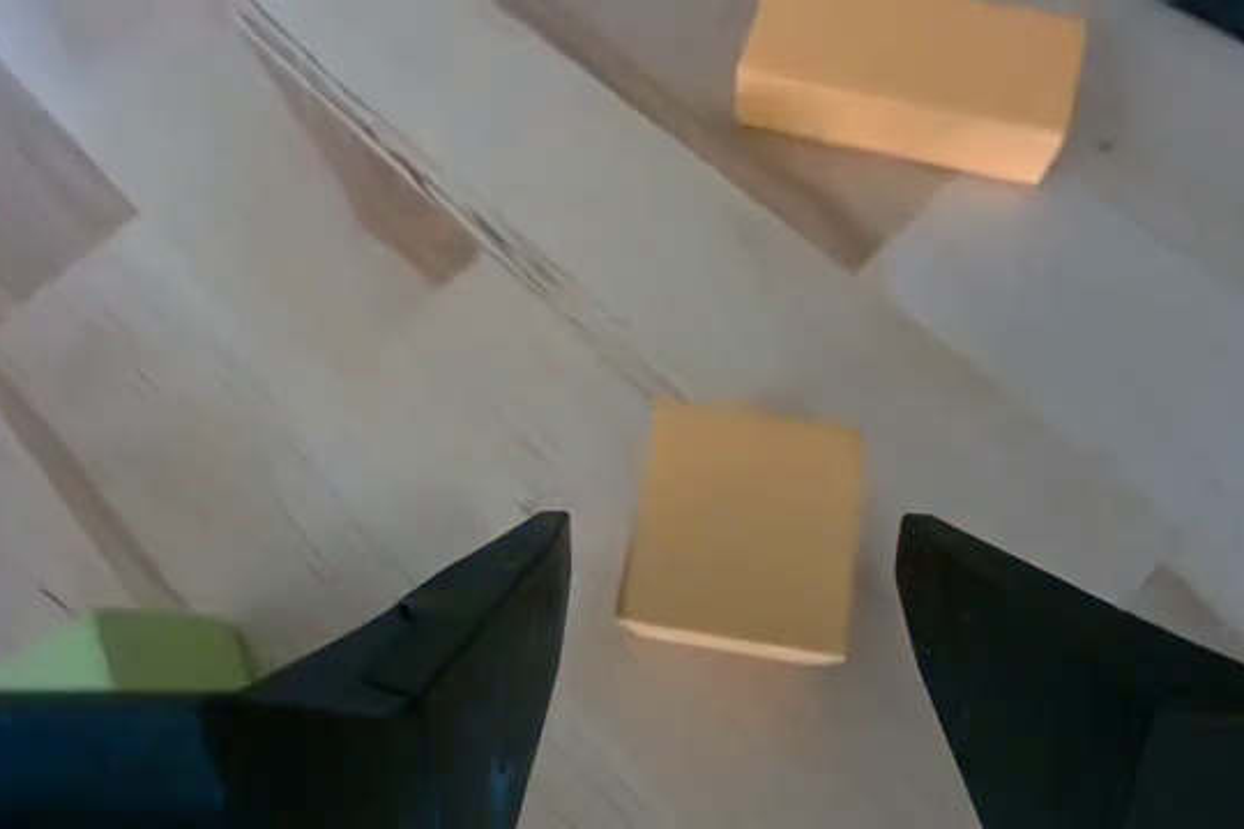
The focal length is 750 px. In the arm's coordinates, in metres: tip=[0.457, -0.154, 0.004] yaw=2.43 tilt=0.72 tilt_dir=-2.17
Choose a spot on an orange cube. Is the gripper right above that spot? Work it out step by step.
Orange cube: pixel (745, 535)
Where the gripper would land: (748, 551)
Offset right in the image ≈ -0.001 m
Offset up in the image ≈ -0.001 m
Image right, in the arm's axes = (cos(yaw), sin(yaw)) = (cos(2.43), sin(2.43)) = (-0.757, 0.653)
Image up, in the arm's axes = (-sin(yaw), cos(yaw)) = (-0.653, -0.757)
Move = offset right × image right + offset up × image up = -0.001 × (-0.757, 0.653) + (-0.001) × (-0.653, -0.757) = (0.001, 0.000) m
New position = tip + move = (0.457, -0.154) + (0.001, 0.000) = (0.458, -0.154) m
Distance to move = √(0.001² + 0.000²) = 0.001 m
Lined up (within 0.02 m)? 0.001 < 0.02, so yes
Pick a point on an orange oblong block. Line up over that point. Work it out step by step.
Orange oblong block: pixel (911, 86)
Where the gripper would land: (748, 551)
Offset right in the image ≈ 0.033 m
Offset up in the image ≈ 0.084 m
Image right, in the arm's axes = (cos(yaw), sin(yaw)) = (cos(2.43), sin(2.43)) = (-0.757, 0.653)
Image up, in the arm's axes = (-sin(yaw), cos(yaw)) = (-0.653, -0.757)
Move = offset right × image right + offset up × image up = 0.033 × (-0.757, 0.653) + 0.084 × (-0.653, -0.757) = (-0.080, -0.042) m
New position = tip + move = (0.457, -0.154) + (-0.080, -0.042) = (0.377, -0.196) m
Distance to move = √((-0.080)² + (-0.042)²) = 0.090 m
Lined up to begin with (within 0.02 m)? 0.090 ≥ 0.02, so no
